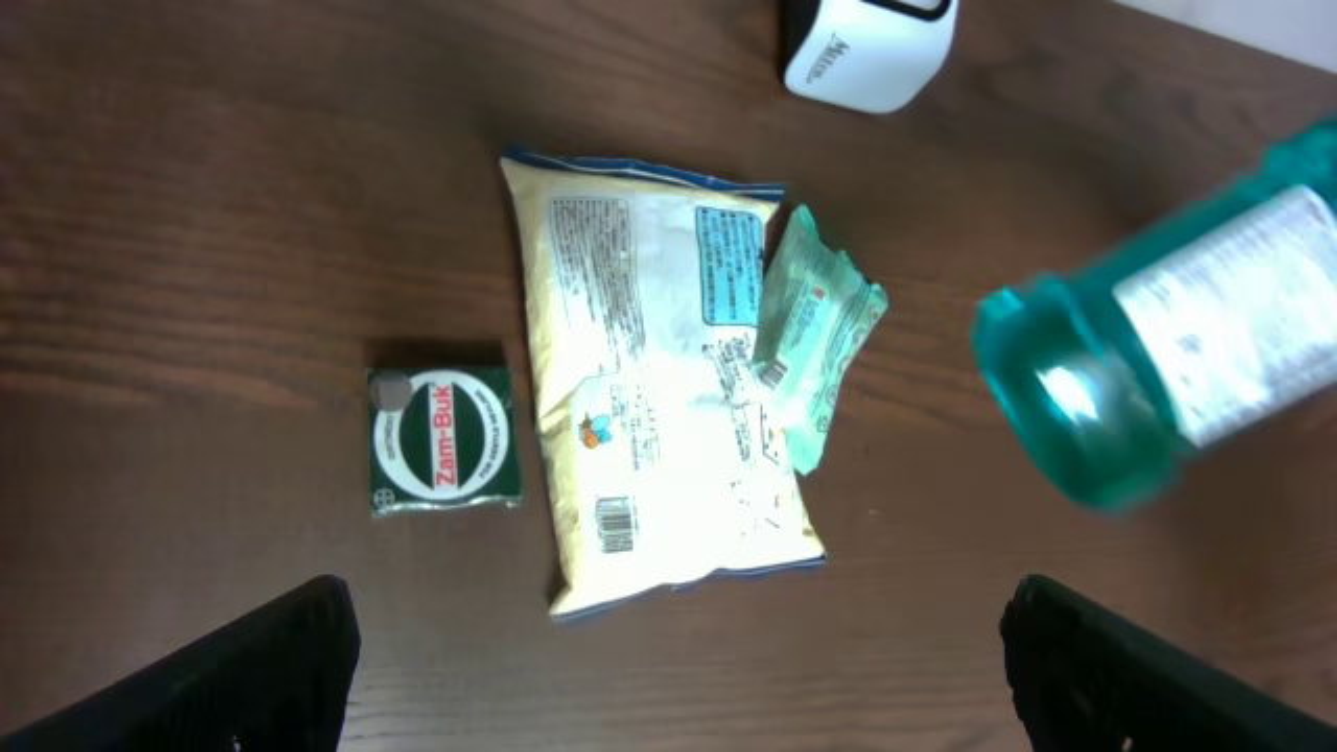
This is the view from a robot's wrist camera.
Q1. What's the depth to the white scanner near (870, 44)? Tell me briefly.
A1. Roughly 15.0 inches.

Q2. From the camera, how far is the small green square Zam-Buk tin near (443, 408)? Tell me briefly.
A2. That's 11.6 inches.

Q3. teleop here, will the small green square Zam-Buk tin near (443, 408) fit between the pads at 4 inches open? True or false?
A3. true

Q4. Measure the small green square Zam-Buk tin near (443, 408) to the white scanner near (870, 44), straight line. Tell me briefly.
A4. About 11.9 inches.

